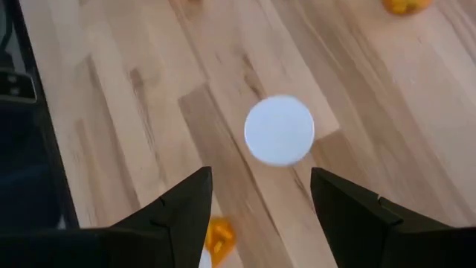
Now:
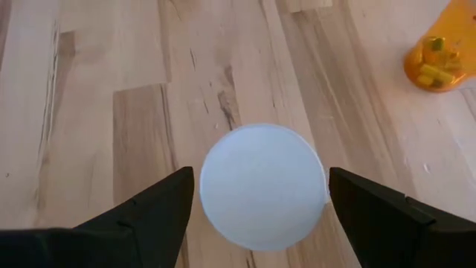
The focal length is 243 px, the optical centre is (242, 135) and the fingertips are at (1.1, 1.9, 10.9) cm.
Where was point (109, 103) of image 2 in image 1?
[177, 109]
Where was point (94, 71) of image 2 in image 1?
[159, 90]
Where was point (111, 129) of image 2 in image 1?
[185, 125]
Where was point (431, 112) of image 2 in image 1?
[411, 33]
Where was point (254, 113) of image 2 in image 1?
[273, 82]
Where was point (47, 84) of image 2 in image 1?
[137, 109]
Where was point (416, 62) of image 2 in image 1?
out of view
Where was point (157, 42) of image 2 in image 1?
[190, 54]
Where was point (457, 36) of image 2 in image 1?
out of view
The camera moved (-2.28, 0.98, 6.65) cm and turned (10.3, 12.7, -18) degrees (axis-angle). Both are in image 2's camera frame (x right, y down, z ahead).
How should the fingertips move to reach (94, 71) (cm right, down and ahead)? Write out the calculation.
Same point in image 1: (159, 90)
Lens distortion: small
Without the rotation = (159, 90) rotated by (-10.3, -12.7, 18) degrees = (110, 98)
Shift in y = 98 - 71 = 27 px
Pixels from centre = 98 - 135 = -37 px
Depth = (focal length × move down - pixels from centre × move ahead) / shift = (243 × 0.98 - (-37) × 6.65) / 27 = (238.14 - (-246.05)) / 27 = 484.19 / 27 = 17.9 cm
Right of the camera ≈ -11.1 cm
Down from the camera ≈ -4.7 cm
From the fingertips = (right, down, depth) - fingertips = (-11.1, -4.7, 17.9) - (1.1, 1.9, 10.9) = (-12.2, -6.6, 7.0) cm
Between the fingers? no
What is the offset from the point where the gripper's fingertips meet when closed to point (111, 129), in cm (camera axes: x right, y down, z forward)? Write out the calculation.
Same point in image 1: (185, 125)
Lens distortion: small, but the shift is too small to rely on once the turn is undone
Estimated depth ≈ 16.4 cm
Right of the camera ≈ -9.0 cm
Down from the camera ≈ -0.4 cm
From the fingertips = (right, down, depth) - fingertips = (-9.0, -0.4, 16.4) - (1.1, 1.9, 10.9) = (-10.1, -2.3, 5.5) cm
Between the fingers? no
